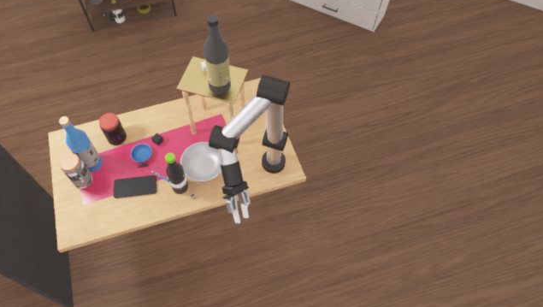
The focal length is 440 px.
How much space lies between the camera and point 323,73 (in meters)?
2.80

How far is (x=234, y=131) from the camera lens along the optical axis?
123.0 cm

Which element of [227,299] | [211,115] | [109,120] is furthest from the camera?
[227,299]

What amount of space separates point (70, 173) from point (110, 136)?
0.22m

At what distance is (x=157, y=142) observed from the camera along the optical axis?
1.67 meters

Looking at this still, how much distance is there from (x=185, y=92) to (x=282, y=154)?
1.425 ft

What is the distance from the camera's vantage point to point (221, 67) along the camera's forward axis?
1.35 m

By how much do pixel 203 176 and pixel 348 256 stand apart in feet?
3.18

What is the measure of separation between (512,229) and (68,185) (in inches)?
83.77

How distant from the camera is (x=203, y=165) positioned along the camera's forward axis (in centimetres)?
165.5

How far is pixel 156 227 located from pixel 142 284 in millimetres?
290

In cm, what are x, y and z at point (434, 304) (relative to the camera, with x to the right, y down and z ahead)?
(76.0, 70.2, 213.3)

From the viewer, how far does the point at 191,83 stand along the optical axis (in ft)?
4.86

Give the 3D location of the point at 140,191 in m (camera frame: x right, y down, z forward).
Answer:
(-0.483, 0.142, 1.587)

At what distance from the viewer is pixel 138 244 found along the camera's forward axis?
221.3 centimetres

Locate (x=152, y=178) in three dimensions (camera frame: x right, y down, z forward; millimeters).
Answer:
(-447, 93, 1616)

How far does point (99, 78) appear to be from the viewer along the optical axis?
2.73 metres

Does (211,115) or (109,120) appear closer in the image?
(109,120)

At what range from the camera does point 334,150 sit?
2.52 m

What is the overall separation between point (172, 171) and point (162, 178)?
0.600 feet

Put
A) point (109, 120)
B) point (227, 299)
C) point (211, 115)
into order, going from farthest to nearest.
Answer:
1. point (227, 299)
2. point (211, 115)
3. point (109, 120)
